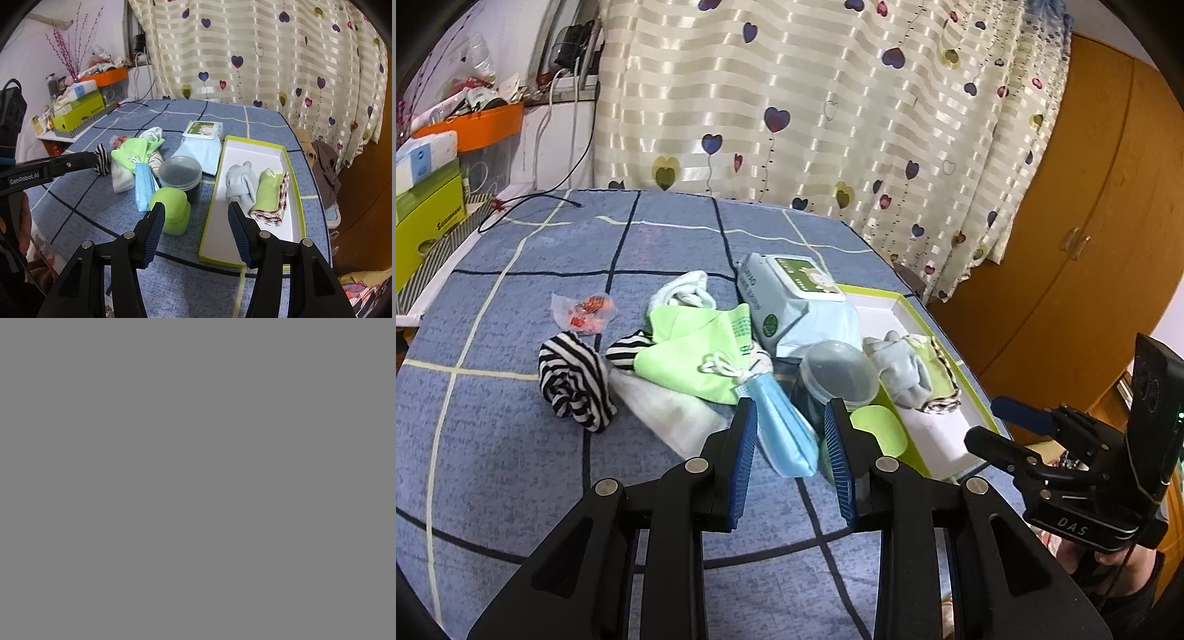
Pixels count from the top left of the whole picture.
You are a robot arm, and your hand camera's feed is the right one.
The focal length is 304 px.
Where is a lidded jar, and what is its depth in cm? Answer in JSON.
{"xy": [839, 374], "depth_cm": 24.7}
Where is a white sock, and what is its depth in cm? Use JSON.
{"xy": [683, 293], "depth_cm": 26.7}
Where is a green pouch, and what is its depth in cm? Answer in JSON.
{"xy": [691, 354], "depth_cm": 22.6}
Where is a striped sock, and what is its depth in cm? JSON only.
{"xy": [572, 383], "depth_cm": 17.8}
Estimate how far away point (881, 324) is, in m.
0.44
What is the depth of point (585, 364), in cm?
17.9
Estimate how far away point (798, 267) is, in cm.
33.9
